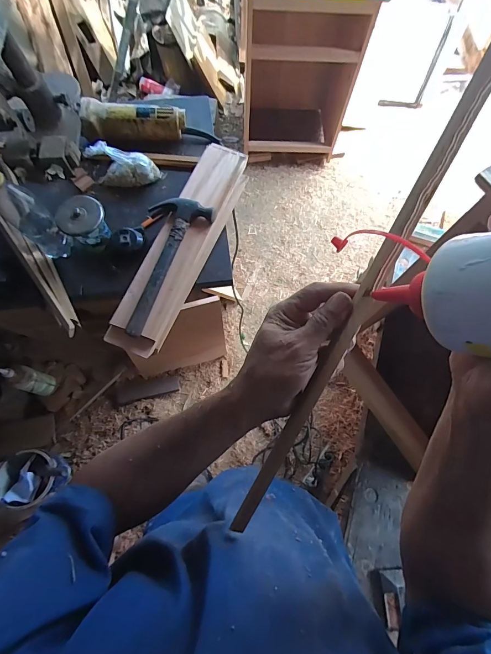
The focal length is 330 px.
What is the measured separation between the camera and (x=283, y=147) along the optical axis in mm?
1808

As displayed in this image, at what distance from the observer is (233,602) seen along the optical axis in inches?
10.19

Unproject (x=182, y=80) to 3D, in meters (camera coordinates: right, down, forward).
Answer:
(-0.338, -1.338, 1.799)

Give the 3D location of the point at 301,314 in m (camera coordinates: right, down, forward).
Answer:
(0.047, -0.011, 0.272)

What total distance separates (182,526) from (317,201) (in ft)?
5.60

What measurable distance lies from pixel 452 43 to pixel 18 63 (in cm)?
232.7

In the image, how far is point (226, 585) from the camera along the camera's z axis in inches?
10.69

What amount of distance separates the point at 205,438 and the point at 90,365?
1.30m

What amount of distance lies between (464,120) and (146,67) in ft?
7.04

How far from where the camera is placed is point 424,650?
244mm

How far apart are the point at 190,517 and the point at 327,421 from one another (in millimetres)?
1074

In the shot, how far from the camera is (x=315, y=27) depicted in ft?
5.05

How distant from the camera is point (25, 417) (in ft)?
4.60

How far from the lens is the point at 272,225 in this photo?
5.610 feet

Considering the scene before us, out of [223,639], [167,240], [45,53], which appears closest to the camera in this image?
[223,639]

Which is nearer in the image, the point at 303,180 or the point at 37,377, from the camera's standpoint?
the point at 37,377

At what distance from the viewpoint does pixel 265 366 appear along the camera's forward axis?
0.832 feet

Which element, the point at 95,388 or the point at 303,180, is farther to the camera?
the point at 303,180

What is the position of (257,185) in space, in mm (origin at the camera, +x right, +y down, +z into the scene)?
(70, -766, 1780)

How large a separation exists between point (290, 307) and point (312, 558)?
0.924ft

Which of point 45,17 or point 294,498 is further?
point 45,17

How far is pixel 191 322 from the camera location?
1452mm

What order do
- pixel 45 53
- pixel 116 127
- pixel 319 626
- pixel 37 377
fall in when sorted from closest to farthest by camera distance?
pixel 319 626, pixel 116 127, pixel 37 377, pixel 45 53
